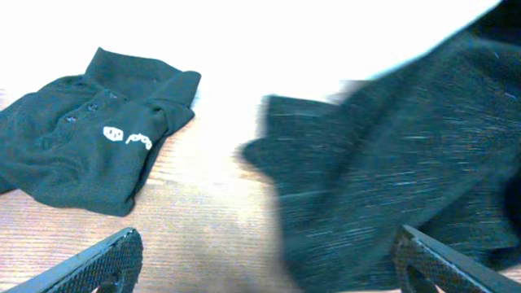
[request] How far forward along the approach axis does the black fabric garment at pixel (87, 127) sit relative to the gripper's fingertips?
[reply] 232mm from the fingertips.
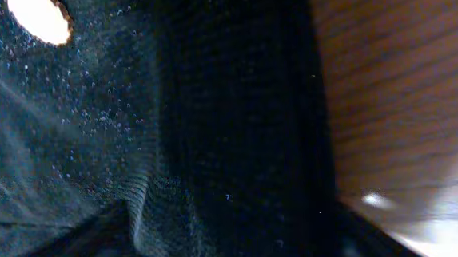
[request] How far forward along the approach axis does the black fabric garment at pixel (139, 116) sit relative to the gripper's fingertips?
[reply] 24mm from the fingertips.
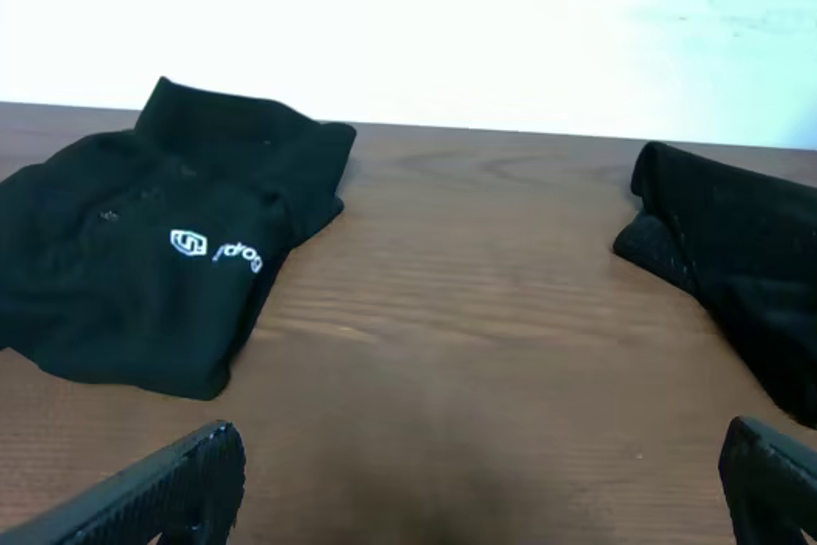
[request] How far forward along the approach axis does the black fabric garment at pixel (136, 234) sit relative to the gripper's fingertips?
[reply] 229mm from the fingertips.
